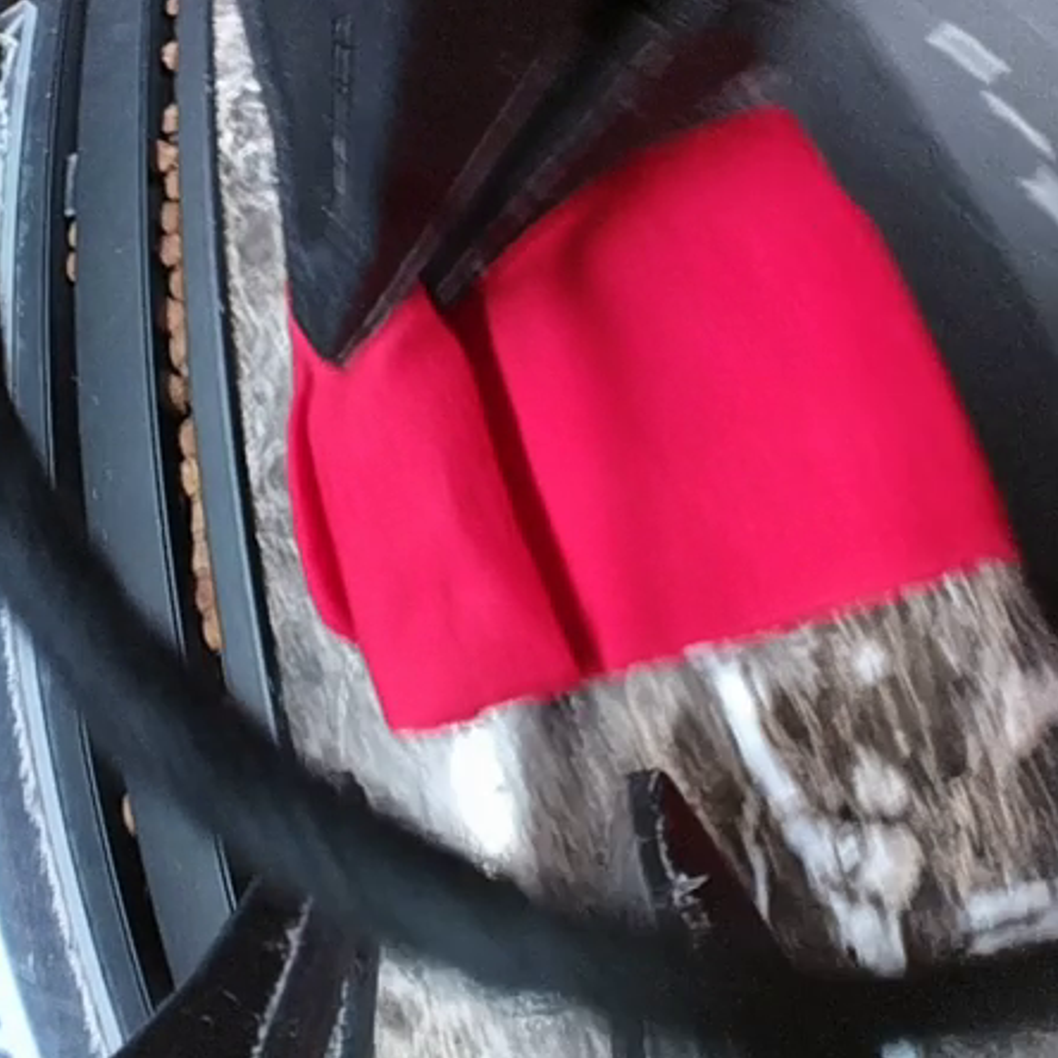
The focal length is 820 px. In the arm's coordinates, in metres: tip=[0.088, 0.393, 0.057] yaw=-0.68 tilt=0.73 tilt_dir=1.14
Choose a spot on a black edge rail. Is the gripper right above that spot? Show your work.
Black edge rail: pixel (122, 432)
Where the gripper would land: (565, 748)
Error right in the picture ≈ -0.089 m
Error up in the picture ≈ 0.056 m
Picture right, in the arm's axes = (cos(yaw), sin(yaw)) = (cos(-0.68), sin(-0.68)) = (0.778, -0.629)
Picture up, in the arm's axes = (-sin(yaw), cos(yaw)) = (0.629, 0.778)
Move = error right × picture right + error up × picture up = -0.089 × (0.778, -0.629) + 0.056 × (0.629, 0.778) = (-0.034, 0.100) m
New position = tip + move = (0.088, 0.393) + (-0.034, 0.100) = (0.054, 0.493) m
Length of the move = √((-0.034)² + 0.100²) = 0.106 m
Lined up (within 0.02 m)? 0.106 ≥ 0.02, so no
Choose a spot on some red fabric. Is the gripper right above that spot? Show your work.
Red fabric: pixel (680, 434)
Where the gripper would land: (565, 748)
Error right in the picture ≈ 0.019 m
Error up in the picture ≈ 0.049 m
Picture right, in the arm's axes = (cos(yaw), sin(yaw)) = (cos(-0.68), sin(-0.68)) = (0.778, -0.629)
Picture up, in the arm's axes = (-sin(yaw), cos(yaw)) = (0.629, 0.778)
Move = error right × picture right + error up × picture up = 0.019 × (0.778, -0.629) + 0.049 × (0.629, 0.778) = (0.046, 0.026) m
New position = tip + move = (0.088, 0.393) + (0.046, 0.026) = (0.134, 0.419) m
Length of the move = √(0.046² + 0.026²) = 0.053 m
Lined up (within 0.02 m)? 0.053 ≥ 0.02, so no
